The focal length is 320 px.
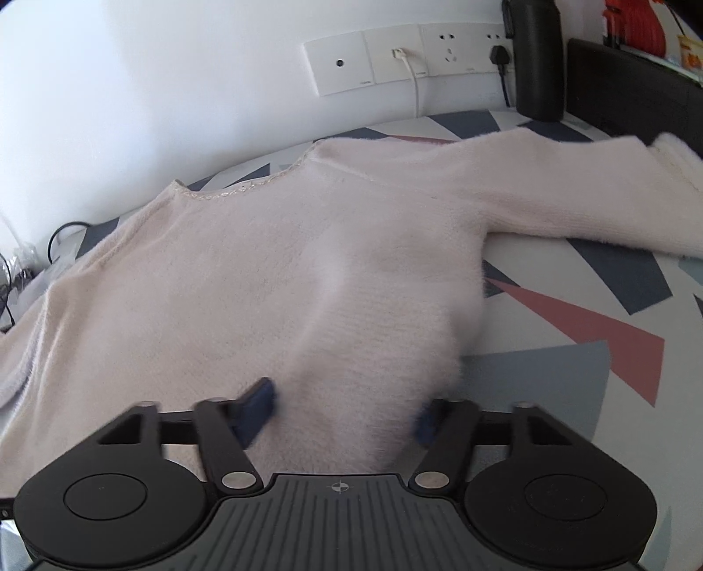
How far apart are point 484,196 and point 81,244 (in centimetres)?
61.5

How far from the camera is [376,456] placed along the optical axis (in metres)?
0.111

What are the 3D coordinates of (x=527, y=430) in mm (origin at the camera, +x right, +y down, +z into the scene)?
(48, 32, 68)

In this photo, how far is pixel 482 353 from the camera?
6.45 inches

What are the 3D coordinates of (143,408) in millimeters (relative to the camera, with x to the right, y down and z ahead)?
(-56, 30, 79)

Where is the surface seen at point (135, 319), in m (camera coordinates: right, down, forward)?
(-0.180, 0.013, 0.251)

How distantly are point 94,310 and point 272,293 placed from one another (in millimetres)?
224

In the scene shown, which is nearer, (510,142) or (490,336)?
(490,336)

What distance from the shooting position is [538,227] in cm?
21.1

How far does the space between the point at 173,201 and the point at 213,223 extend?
103mm

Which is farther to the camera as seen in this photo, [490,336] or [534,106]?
[534,106]

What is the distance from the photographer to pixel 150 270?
301 mm

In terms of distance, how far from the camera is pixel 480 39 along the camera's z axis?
338mm

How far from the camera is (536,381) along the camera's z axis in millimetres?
144

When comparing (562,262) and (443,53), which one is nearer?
(562,262)

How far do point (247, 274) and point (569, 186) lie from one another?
30.0 centimetres

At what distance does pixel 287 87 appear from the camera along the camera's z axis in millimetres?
385

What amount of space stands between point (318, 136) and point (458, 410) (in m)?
0.460

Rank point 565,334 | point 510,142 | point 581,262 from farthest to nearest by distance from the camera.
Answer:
point 510,142
point 581,262
point 565,334

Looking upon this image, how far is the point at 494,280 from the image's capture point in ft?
0.643

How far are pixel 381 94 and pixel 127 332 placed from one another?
0.443m

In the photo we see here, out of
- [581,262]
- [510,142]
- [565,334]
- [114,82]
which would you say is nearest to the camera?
[565,334]

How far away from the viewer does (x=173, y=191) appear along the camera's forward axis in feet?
1.240
